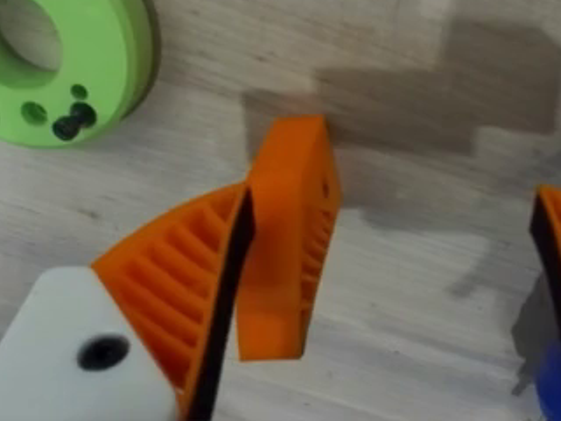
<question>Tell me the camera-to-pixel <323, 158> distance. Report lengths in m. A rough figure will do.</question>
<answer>0.24</answer>
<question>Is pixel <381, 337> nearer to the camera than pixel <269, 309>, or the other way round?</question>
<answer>pixel <269, 309></answer>
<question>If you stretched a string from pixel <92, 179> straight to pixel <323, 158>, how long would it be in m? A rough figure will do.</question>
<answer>0.11</answer>
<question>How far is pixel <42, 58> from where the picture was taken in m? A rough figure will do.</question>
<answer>0.26</answer>
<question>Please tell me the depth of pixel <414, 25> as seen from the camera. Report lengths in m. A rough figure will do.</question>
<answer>0.22</answer>
